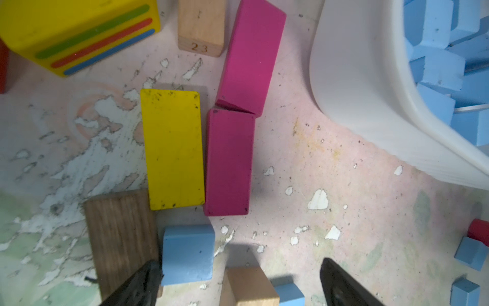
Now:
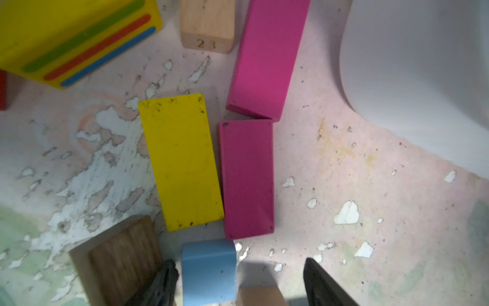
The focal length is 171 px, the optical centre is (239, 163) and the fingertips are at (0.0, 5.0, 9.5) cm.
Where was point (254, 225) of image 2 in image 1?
[231, 206]
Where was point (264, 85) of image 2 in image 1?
[248, 85]
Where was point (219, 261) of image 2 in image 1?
[198, 241]
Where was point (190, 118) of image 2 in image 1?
[185, 111]
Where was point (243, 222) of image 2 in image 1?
[221, 203]
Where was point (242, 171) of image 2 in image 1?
[227, 157]
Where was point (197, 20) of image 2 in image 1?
[193, 26]
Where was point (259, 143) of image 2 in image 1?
[244, 133]
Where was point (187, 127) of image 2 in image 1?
[182, 116]
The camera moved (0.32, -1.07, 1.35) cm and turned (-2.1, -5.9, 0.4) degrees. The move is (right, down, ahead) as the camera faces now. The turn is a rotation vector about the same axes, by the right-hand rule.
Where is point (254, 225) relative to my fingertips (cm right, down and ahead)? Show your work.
In image 1: (231, 206)
Lens distortion: small
With the camera's turn undone = (231, 206) rotated by (2.1, 5.9, -0.4) degrees = (249, 199)
Shift in y = 199 - 225 = -26 px
Pixels from centre = 199 - 163 = 36 px
Depth = (focal length × move down - pixels from centre × move ahead) / shift = (171 × (-1.07) - 36 × 1.35) / (-26) = (-182.97 - 48.6) / (-26) = -231.57 / (-26) = 8.9 cm
Right of the camera ≈ 0.8 cm
Down from the camera ≈ 3.0 cm
Offset = (right, down, depth) - fingertips = (0.8, 3.0, 8.9) - (0.0, 5.0, 9.5) = (0.8, -2.0, -0.6) cm
Would closing now pinch that exact spot? no
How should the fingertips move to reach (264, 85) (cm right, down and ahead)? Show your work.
In image 1: (248, 85)
Lens distortion: small
With the camera's turn undone = (248, 85) rotated by (2.1, 5.9, -0.4) degrees = (266, 76)
Shift in y = 76 - 85 = -9 px, too small to triangulate
Depth ≈ 8.9 cm
Right of the camera ≈ 1.3 cm
Down from the camera ≈ -3.8 cm
Offset = (right, down, depth) - fingertips = (1.3, -3.8, 8.9) - (0.0, 5.0, 9.5) = (1.3, -8.8, -0.6) cm
Would closing now pinch that exact spot? no
